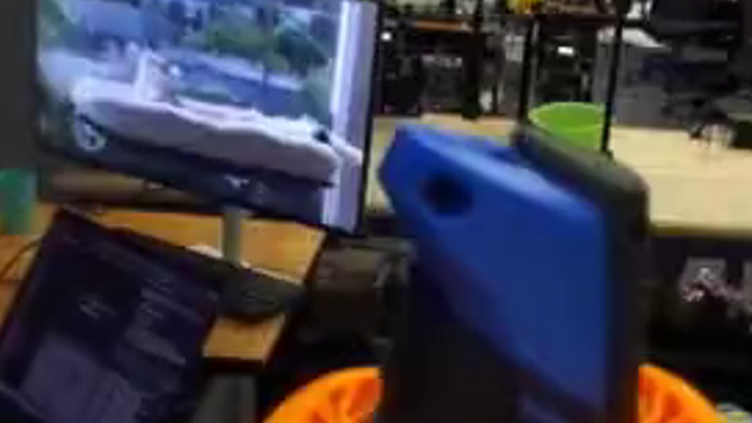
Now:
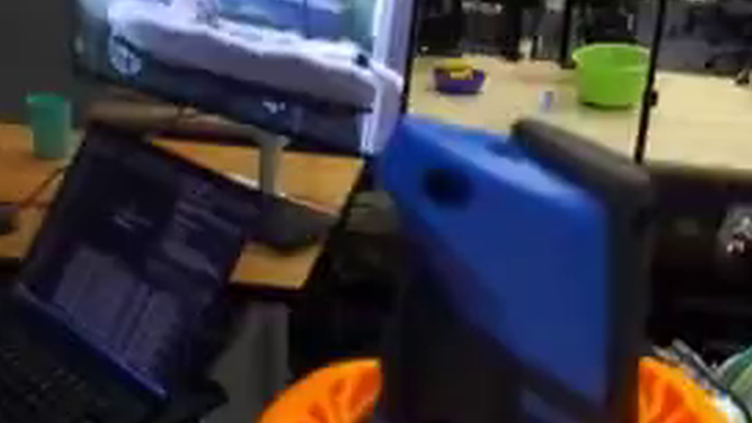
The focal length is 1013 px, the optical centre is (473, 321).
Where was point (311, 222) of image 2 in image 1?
[275, 292]
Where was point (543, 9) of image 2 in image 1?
[502, 60]
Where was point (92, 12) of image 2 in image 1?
[56, 91]
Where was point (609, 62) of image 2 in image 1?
[565, 120]
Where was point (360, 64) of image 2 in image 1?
[320, 140]
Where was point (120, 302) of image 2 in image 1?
[87, 390]
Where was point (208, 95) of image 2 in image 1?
[173, 172]
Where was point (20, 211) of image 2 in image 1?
out of view
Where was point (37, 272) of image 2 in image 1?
[5, 359]
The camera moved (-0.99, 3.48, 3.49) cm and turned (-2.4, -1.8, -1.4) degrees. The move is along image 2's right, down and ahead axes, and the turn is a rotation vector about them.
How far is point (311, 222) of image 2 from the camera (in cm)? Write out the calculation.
Match in image 1: (275, 292)
Lens distortion: small
With the camera's turn undone = (275, 292) rotated by (2.4, 1.8, 1.4) degrees = (309, 245)
Disparity in y = 245 - 222 = 23 px
Pixels from centre = 245 - 321 = -76 px
Depth = (focal length * move down - pixels from centre * move ahead) / disparity = (1013 * 3.48 - (-76) * 3.49) / 23 = (3525.24 - (-265.24)) / 23 = 3790.48 / 23 = 164.8 cm
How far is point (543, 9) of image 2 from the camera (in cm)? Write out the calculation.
Match in image 1: (502, 60)
Lens distortion: small
With the camera's turn undone = (502, 60) rotated by (2.4, 1.8, 1.4) degrees = (541, 15)
Disparity in y = 15 - 9 = 6 px, too small to triangulate
Depth by eye: about 551.1 cm
